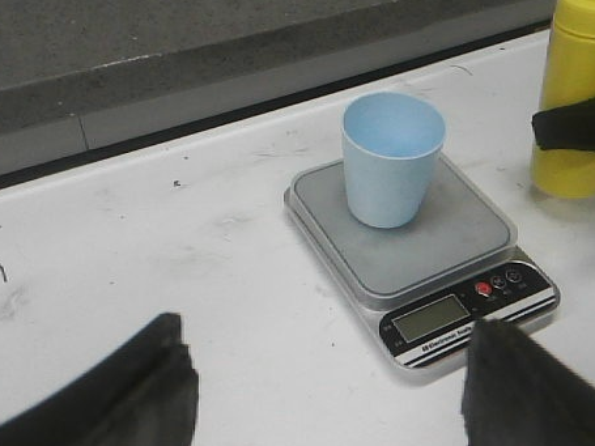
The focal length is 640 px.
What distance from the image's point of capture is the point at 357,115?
467mm

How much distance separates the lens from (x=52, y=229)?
0.542 meters

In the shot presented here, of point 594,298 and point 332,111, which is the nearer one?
point 594,298

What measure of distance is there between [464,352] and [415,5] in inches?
14.87

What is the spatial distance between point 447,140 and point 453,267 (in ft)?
0.656

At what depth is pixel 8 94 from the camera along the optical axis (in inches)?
20.49

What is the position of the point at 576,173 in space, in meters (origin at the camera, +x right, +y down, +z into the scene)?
(0.222, -0.040, 0.499)

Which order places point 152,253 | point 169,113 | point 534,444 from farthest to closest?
1. point 169,113
2. point 152,253
3. point 534,444

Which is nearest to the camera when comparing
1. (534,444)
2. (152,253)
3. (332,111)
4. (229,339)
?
(534,444)

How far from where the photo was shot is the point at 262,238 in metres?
0.536

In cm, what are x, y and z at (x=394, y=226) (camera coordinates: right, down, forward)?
(7.4, 0.3, 48.8)

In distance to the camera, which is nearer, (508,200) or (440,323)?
(440,323)

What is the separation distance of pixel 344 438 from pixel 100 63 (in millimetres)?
356

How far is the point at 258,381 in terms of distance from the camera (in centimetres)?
44.2

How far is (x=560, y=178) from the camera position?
1.674 feet

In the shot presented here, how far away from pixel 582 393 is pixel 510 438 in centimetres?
1.6

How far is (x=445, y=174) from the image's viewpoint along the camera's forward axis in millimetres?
536

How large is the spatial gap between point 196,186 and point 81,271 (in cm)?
12.4

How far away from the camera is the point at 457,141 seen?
62.5cm

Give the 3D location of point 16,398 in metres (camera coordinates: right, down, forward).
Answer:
(-0.183, 0.114, 0.436)

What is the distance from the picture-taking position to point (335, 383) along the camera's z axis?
43.9cm

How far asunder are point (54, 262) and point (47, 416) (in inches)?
18.28

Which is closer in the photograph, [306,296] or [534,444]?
[534,444]
